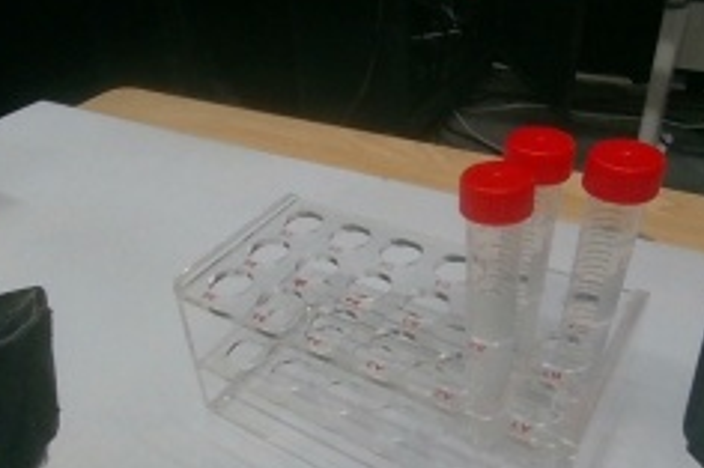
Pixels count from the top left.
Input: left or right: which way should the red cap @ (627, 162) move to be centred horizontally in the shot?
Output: left
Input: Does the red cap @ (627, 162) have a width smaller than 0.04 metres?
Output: Yes
